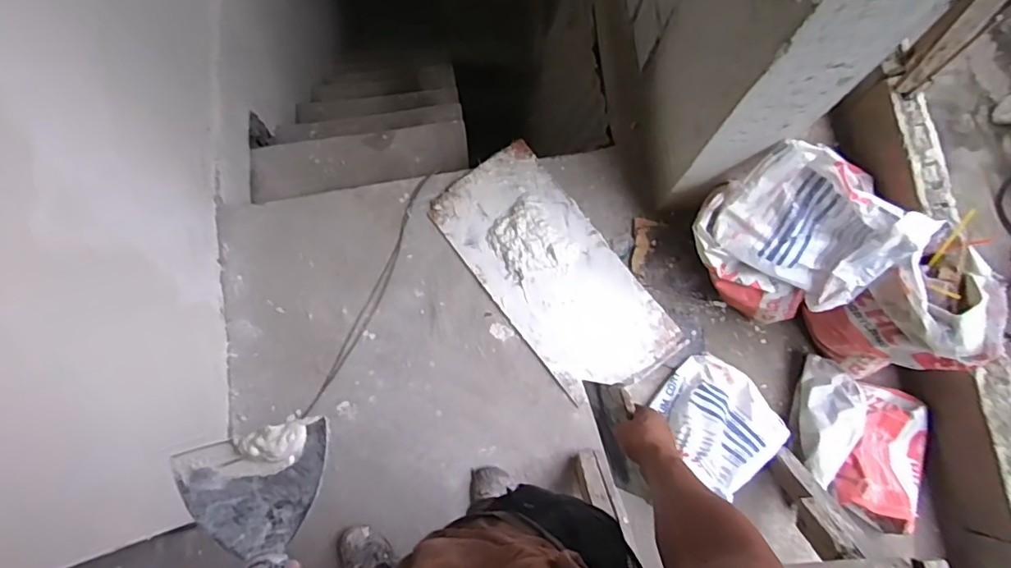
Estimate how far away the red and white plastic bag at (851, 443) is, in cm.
138.7
